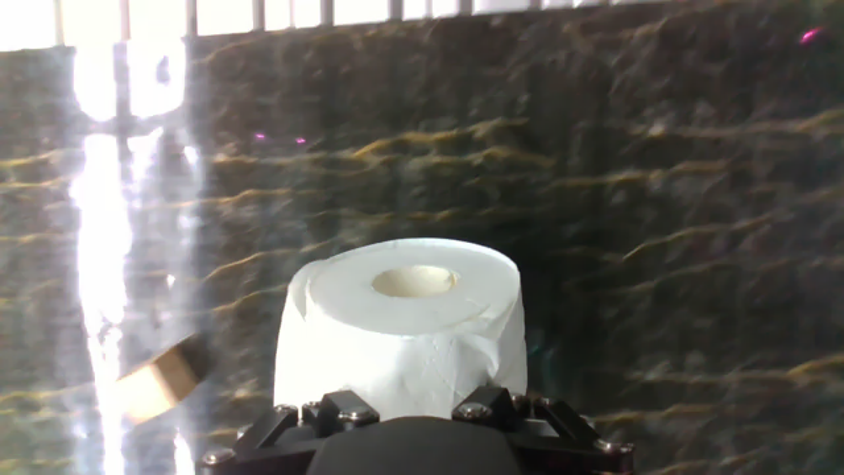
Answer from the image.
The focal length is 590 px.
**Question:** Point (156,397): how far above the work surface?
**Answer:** 3.0 cm.

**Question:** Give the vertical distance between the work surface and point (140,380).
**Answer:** 3.0 cm.

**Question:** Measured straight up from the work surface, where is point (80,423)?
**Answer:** 0.0 cm.

